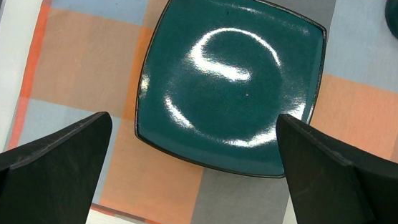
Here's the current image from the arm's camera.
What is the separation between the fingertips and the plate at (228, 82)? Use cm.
Around 14.9 cm.
